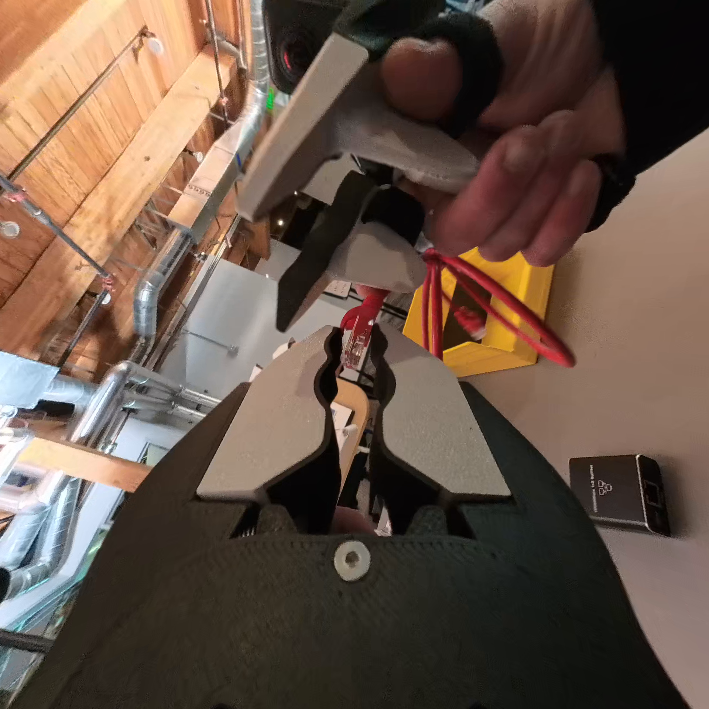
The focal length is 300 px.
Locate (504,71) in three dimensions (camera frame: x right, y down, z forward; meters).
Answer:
(0.055, -0.103, 0.108)

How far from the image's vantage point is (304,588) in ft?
0.150

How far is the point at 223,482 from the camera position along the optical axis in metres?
0.065

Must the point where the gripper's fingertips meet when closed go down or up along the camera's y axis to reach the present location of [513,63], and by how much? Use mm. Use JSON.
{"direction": "up", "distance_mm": 97}

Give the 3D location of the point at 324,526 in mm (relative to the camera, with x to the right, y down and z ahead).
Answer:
(-10, 54, 94)

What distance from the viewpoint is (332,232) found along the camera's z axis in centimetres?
14.6

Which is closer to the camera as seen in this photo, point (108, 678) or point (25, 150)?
point (108, 678)

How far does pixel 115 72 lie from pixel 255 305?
2856 mm

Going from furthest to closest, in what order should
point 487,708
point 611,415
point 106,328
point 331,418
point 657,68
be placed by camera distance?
point 106,328 → point 611,415 → point 657,68 → point 331,418 → point 487,708

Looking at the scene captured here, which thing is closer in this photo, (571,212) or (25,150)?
(571,212)

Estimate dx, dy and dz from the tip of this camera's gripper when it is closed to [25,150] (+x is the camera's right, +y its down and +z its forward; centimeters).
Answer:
(-243.7, -150.1, 206.2)

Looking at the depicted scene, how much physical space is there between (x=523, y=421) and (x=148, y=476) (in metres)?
0.400

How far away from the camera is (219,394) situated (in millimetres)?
4418

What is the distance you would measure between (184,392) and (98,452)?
1762 millimetres

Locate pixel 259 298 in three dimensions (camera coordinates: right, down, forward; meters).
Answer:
(-1.571, -0.922, 4.933)

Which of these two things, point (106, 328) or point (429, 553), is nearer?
point (429, 553)

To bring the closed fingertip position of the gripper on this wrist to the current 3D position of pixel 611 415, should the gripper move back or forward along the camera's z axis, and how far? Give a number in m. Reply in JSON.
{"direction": "forward", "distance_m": 0.130}

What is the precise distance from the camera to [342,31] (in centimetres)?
8.9

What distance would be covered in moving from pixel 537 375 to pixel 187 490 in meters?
0.410

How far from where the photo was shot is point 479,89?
103 mm

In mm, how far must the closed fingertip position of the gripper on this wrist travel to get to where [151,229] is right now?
4634

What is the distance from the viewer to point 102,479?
2.297 metres

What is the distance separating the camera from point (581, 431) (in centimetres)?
29.4

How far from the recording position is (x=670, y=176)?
0.999 feet

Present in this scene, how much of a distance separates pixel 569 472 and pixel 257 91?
492.9 centimetres

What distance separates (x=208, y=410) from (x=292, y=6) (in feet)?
15.520

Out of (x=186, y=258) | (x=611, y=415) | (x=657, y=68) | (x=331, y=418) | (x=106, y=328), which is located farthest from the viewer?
(x=186, y=258)
